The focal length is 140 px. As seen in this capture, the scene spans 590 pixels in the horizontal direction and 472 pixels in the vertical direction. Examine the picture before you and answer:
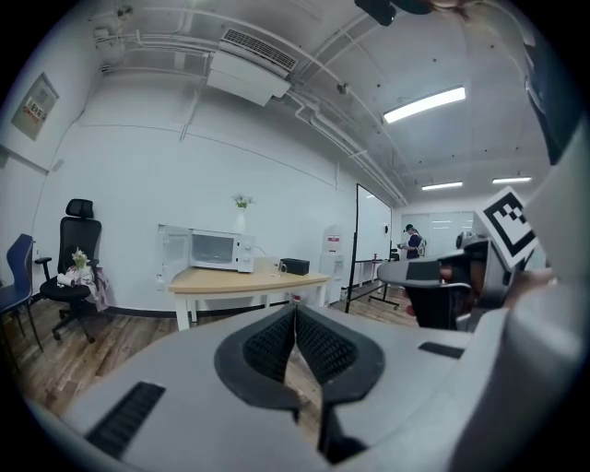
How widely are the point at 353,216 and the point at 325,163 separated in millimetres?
1350

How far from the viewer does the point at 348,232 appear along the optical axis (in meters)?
2.99

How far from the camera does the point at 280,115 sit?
6.444 feet

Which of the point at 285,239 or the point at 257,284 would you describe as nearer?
the point at 257,284

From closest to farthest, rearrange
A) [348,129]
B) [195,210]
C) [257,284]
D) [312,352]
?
[312,352], [257,284], [195,210], [348,129]

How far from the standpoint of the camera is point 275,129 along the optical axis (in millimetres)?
1914

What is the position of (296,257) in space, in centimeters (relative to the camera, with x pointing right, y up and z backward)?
(3.7, -33.1, -215.3)

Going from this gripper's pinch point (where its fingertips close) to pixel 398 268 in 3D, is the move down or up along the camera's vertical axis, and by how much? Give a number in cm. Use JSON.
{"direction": "up", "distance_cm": 2.2}

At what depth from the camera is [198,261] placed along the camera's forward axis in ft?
2.68

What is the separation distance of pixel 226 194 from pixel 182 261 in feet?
3.58

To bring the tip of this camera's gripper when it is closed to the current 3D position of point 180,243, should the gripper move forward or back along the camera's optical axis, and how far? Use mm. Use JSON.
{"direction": "forward", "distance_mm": 547}

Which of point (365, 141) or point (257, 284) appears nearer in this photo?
point (257, 284)

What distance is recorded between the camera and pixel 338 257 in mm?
2310

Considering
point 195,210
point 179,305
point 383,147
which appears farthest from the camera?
point 383,147

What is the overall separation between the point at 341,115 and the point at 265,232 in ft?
8.06

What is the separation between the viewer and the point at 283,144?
2012 millimetres

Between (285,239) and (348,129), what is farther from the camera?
(348,129)

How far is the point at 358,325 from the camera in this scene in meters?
0.07

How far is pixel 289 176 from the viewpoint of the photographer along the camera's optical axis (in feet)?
6.81

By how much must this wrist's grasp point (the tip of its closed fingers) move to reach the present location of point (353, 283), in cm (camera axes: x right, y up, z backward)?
(143.9, -109.2, -303.6)

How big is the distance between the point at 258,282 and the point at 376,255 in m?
1.74

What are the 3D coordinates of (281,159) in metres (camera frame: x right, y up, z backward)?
(-0.191, 1.204, -1.994)

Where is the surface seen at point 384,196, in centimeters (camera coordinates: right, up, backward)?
(323.5, 141.6, -435.8)

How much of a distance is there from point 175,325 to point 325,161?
3.43 meters

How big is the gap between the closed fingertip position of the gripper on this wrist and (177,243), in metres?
0.81

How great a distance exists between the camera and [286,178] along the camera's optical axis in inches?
80.54

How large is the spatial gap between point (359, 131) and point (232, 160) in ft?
8.67
